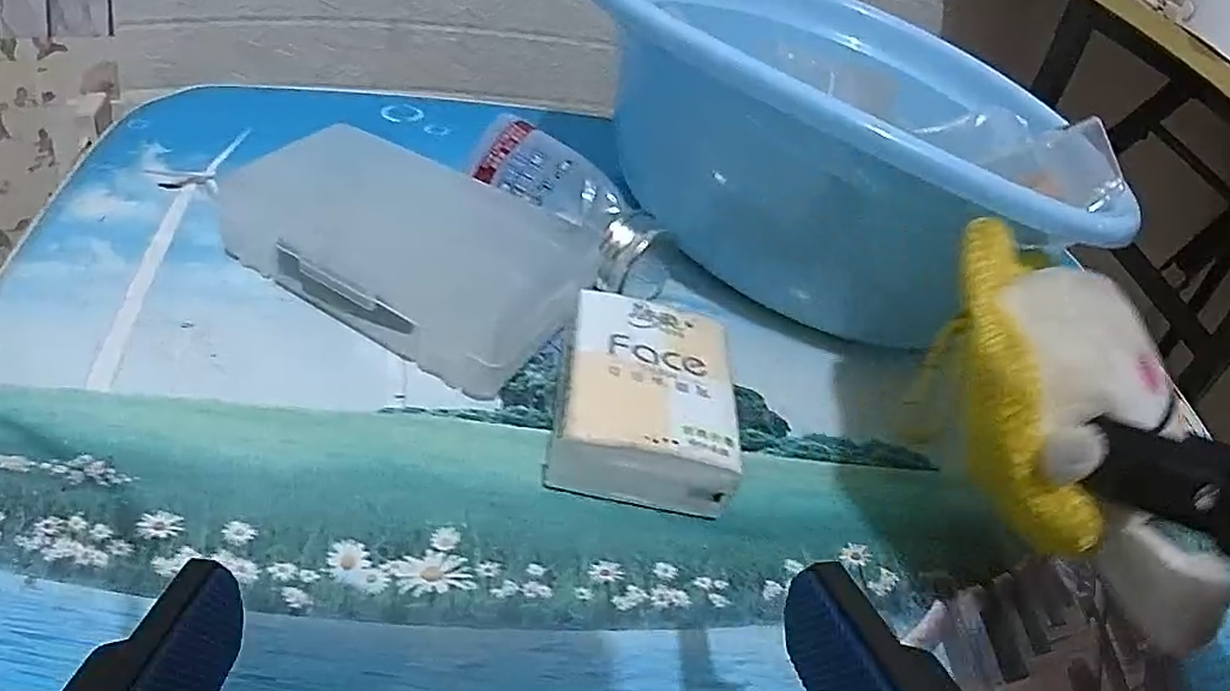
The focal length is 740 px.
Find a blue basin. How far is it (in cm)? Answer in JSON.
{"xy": [808, 236], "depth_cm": 21.9}
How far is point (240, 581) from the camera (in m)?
0.155
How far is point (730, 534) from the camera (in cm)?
18.6
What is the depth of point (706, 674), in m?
0.155
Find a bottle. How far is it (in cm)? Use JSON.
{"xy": [556, 176], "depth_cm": 24.4}
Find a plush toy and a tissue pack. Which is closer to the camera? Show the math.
Plush toy: pixel (1060, 380), depth ≈ 13.6 cm
Tissue pack: pixel (652, 404), depth ≈ 18.3 cm
Comparison: 13.6 < 18.3
Answer: plush toy
